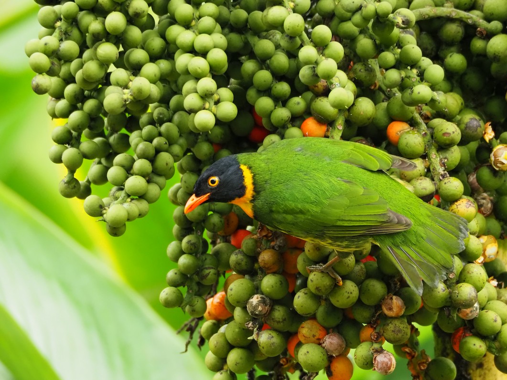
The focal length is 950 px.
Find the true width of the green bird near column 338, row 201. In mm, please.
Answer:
Something like 61mm.
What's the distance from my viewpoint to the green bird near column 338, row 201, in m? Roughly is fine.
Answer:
Looks like 0.55m.
